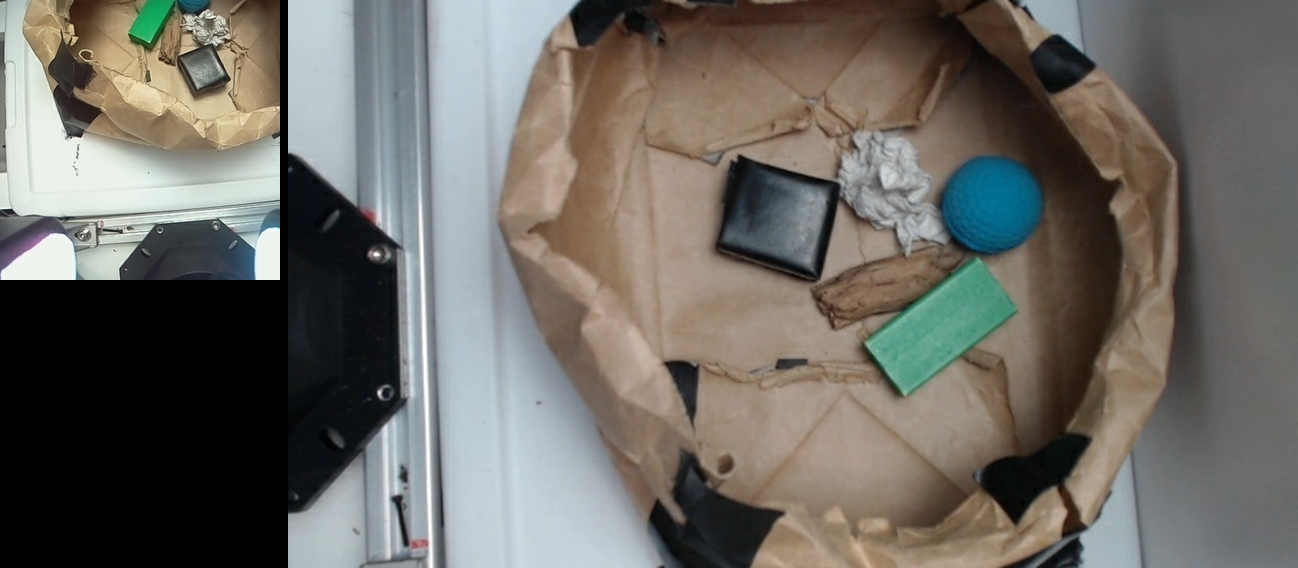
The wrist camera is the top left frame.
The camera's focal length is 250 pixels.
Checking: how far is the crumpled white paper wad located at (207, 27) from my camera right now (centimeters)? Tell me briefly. It's roughly 28.9 cm from the lens.
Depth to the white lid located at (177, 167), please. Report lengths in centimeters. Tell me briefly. Close to 28.9 cm.
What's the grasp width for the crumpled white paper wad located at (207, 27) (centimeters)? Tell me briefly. 4.2 cm, roughly.
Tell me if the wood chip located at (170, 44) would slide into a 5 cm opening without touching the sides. yes
